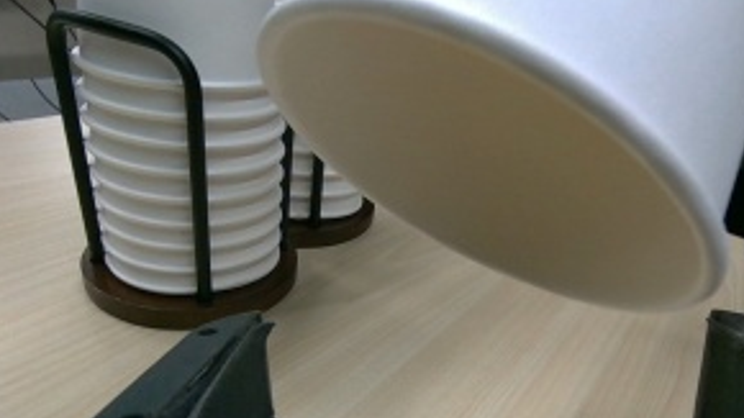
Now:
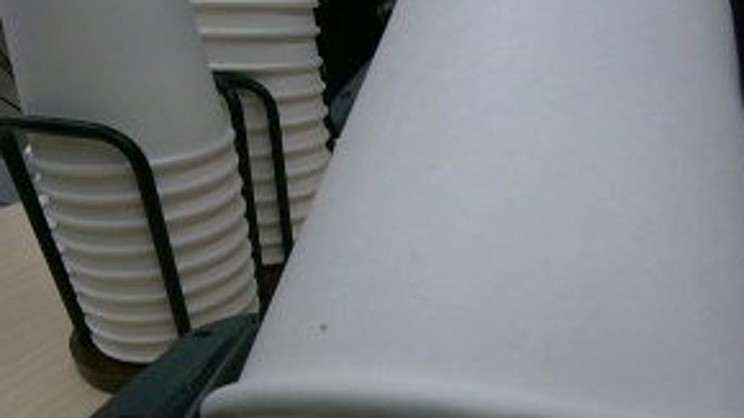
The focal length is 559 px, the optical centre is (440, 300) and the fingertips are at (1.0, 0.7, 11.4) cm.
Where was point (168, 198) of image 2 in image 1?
[212, 125]
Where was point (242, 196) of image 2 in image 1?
[282, 143]
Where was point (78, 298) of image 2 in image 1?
[98, 215]
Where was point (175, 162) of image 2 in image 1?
[226, 89]
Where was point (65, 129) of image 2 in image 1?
[121, 32]
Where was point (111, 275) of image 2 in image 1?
[139, 195]
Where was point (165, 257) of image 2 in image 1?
[198, 186]
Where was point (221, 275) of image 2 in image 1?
[249, 216]
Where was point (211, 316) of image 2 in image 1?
[232, 257]
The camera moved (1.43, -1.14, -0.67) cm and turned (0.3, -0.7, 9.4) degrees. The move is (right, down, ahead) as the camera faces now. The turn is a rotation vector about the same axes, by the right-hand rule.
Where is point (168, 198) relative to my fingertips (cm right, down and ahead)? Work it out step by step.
Match in image 1: (212, 125)
Lens distortion: small
Without the rotation = (212, 125) rotated by (-0.3, 0.7, -9.4) degrees = (195, 168)
Shift in y = 168 - 198 = -30 px
Pixels from centre = 168 - 300 = -132 px
Depth = (focal length × move down - pixels from centre × move ahead) / shift = (559 × (-1.14) - (-132) × (-0.67)) / (-30) = (-637.26 - 88.44) / (-30) = -725.7 / (-30) = 24.2 cm
Right of the camera ≈ -11.9 cm
Down from the camera ≈ -4.5 cm
Offset = (right, down, depth) - fingertips = (-11.9, -4.5, 24.2) - (1.0, 0.7, 11.4) = (-12.9, -5.2, 12.8) cm
Between the fingers? no
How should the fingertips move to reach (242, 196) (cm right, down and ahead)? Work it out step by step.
Match in image 1: (282, 143)
Lens distortion: small
Without the rotation = (282, 143) rotated by (-0.3, 0.7, -9.4) degrees = (266, 174)
Shift in x = 266 - 242 = 24 px
Pixels from centre = 266 - 440 = -174 px
Depth = (focal length × move right - pixels from centre × move ahead) / shift = (559 × 1.43 - (-174) × (-0.67)) / 24 = (799.37 - 116.58) / 24 = 682.79 / 24 = 28.4 cm
Right of the camera = (x - centre x) × depth / focal length = (242 - 440) × 28.4 / 559 = -10.1 cm
Down from the camera = (y - centre y) × depth / focal length = (196 - 300) × 28.4 / 559 = -5.3 cm
Offset = (right, down, depth) - fingertips = (-10.1, -5.3, 28.4) - (1.0, 0.7, 11.4) = (-11.1, -6.0, 17.0) cm
Between the fingers? no
